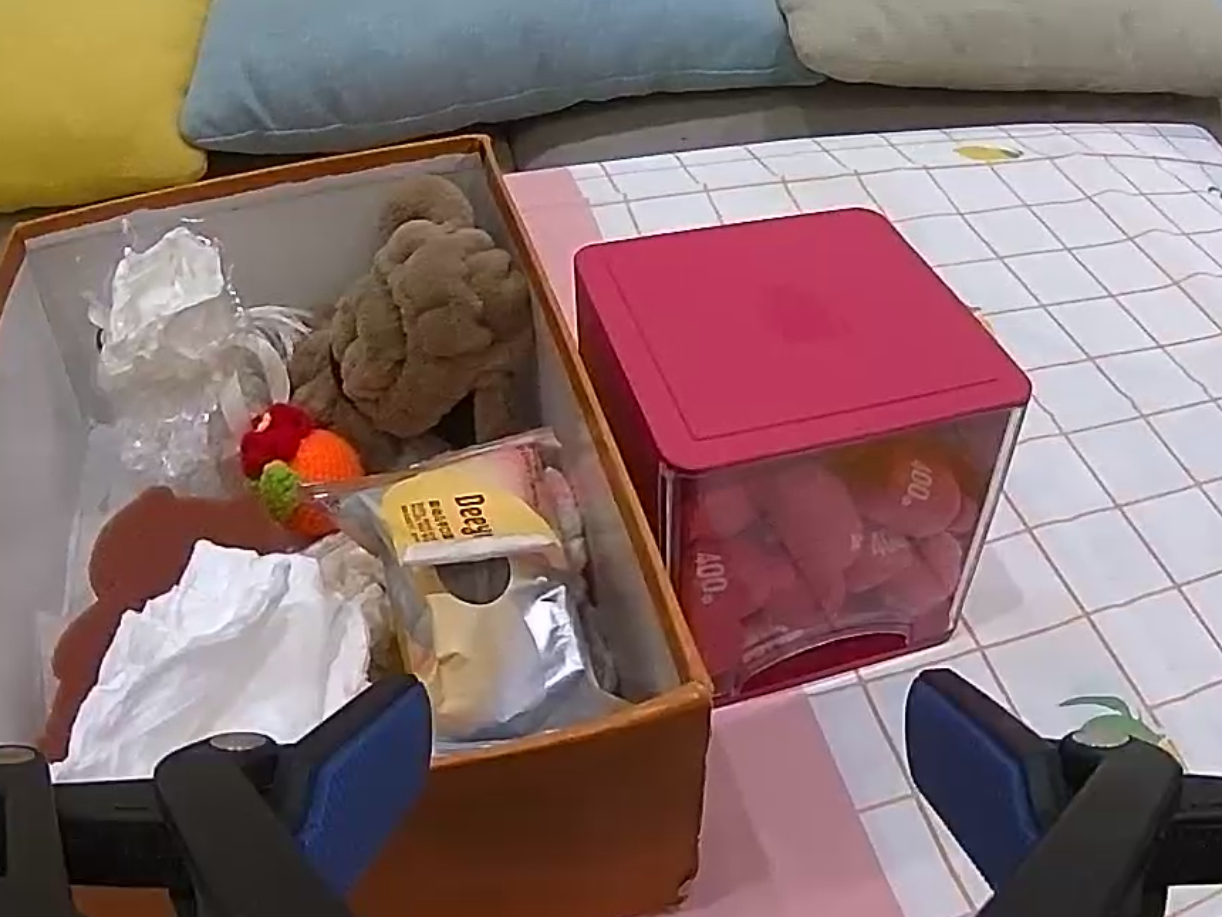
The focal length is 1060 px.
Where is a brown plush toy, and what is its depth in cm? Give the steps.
Location: (431, 333)
Endpoints: (349, 287), (513, 388)
Size in the image = sqrt((513 - 349)**2 + (388 - 287)**2) = 193 px
True size ~ 7.1 cm
Distance from the camera = focal length * true size / size in the image = 1060 * 7.1 / 193 = 39.0 cm
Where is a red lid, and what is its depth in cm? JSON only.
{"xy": [802, 333], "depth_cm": 32.2}
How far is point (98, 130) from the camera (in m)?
0.583
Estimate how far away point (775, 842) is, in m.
0.318
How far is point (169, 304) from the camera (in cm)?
36.3
